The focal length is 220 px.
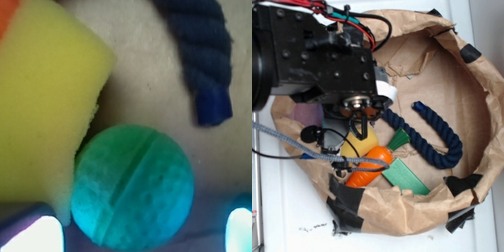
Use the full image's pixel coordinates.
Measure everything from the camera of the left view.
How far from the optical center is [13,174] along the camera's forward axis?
0.066 m

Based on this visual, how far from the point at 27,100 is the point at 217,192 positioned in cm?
7.7

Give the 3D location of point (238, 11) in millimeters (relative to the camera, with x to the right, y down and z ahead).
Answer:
(40, -41, 74)

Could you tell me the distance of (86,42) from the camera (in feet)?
0.215

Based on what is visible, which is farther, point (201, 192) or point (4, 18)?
point (201, 192)

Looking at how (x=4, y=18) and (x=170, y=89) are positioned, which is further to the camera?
(x=170, y=89)

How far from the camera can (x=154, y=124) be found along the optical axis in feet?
0.271

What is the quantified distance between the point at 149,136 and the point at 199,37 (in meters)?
0.037

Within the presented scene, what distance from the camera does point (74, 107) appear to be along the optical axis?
0.067 m

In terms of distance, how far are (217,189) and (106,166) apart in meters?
0.050

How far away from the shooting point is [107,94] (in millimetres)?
82

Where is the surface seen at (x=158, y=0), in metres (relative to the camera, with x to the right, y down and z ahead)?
(0.011, -0.042, 0.072)

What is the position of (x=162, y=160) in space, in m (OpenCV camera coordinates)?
(0.010, 0.009, 0.059)

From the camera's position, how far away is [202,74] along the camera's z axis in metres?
0.072

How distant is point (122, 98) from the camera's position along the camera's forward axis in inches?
3.23

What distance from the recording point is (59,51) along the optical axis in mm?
63

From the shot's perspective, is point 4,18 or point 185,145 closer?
point 4,18

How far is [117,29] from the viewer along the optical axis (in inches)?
3.10

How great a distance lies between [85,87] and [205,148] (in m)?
0.051
